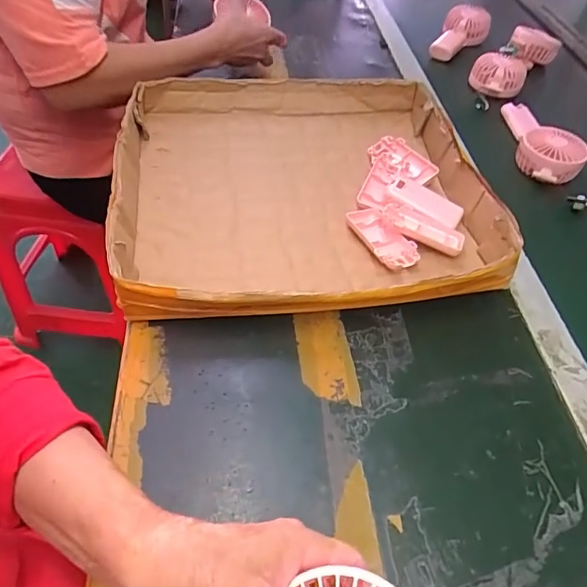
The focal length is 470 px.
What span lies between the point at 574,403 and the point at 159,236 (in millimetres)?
437

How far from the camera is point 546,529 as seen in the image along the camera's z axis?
1.202 feet

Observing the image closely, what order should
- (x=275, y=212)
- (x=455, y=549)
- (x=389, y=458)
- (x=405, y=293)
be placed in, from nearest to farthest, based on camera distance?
(x=455, y=549) → (x=389, y=458) → (x=405, y=293) → (x=275, y=212)

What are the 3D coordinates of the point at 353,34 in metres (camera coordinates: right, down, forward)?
(0.116, -0.497, 0.907)

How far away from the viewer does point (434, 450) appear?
1.302ft

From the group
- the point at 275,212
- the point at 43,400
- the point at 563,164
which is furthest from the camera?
the point at 563,164

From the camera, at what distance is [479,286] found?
18.79 inches

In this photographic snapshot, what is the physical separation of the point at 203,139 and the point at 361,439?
0.434 metres

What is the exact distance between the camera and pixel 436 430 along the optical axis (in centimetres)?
40.9

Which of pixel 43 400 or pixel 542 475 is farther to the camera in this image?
pixel 542 475

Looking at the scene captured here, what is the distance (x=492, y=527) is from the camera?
1.196 feet

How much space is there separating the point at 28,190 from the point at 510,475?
3.153ft

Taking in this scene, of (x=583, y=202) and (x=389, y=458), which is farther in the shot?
(x=583, y=202)

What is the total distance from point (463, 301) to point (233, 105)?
40.2 centimetres

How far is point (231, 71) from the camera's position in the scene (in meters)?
0.702

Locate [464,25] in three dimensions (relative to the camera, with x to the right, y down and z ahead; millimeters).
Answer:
(321, -505, 890)

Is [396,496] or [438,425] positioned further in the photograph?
[438,425]

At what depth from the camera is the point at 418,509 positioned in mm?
368

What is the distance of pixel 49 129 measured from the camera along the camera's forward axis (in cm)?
73.6

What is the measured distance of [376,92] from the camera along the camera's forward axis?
2.190ft

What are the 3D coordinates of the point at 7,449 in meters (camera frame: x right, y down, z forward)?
(-0.156, 0.085, 0.258)

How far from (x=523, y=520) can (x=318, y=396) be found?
7.25 inches

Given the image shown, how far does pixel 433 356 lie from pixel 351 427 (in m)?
0.114
